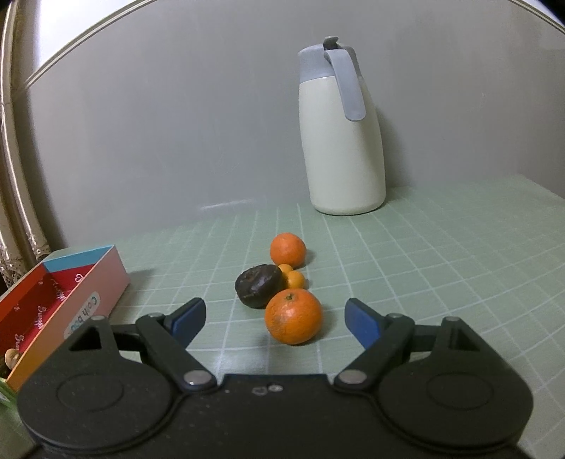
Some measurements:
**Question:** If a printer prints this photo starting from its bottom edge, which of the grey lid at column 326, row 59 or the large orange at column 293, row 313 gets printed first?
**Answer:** the large orange

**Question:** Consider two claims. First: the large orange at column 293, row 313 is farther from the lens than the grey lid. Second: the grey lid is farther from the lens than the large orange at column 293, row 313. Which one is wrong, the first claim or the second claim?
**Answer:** the first claim

